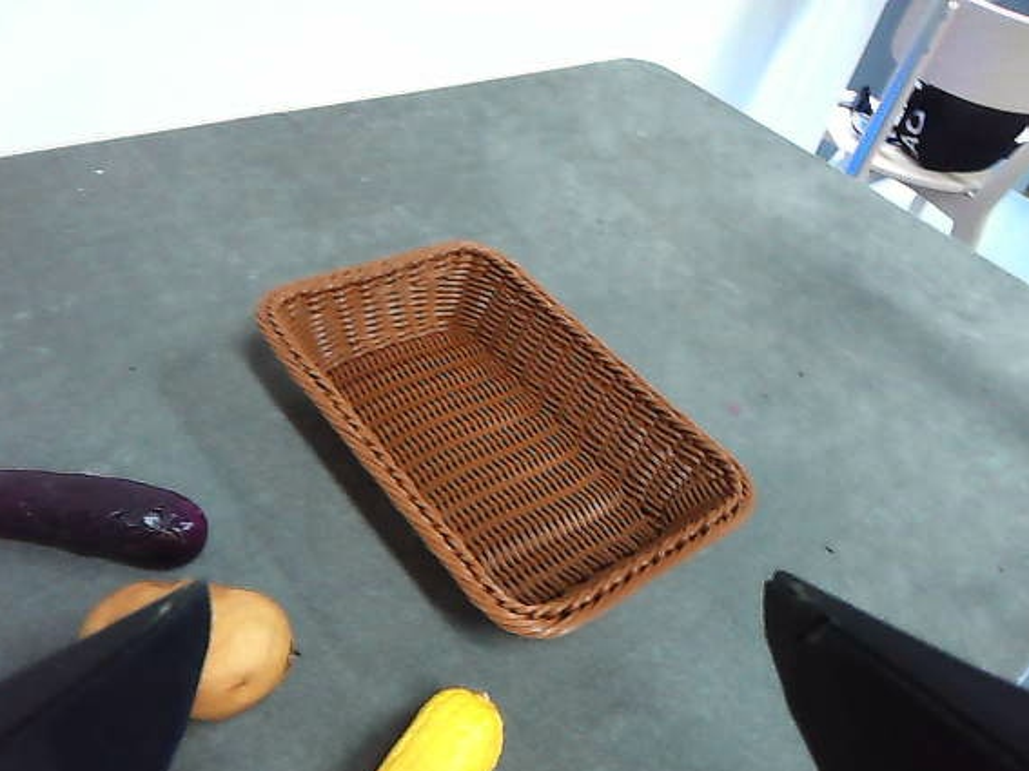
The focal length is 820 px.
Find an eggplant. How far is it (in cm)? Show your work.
Pixel: (91, 516)
Opposite edges: (46, 542), (59, 475)
Apparent size = √((59 - 46)² + (542 - 475)²) = 68 px
Actual size ≈ 3.6 cm
Distance = focal length × actual size / apparent size = 820 × 3.6 / 68 = 43.4 cm
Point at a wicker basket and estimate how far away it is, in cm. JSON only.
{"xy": [552, 479], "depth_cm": 54.5}
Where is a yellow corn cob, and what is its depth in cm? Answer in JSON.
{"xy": [443, 761], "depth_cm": 36.2}
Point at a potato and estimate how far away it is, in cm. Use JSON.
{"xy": [249, 652], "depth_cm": 37.1}
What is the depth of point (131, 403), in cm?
53.4
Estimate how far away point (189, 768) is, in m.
0.382
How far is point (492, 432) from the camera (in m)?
0.568
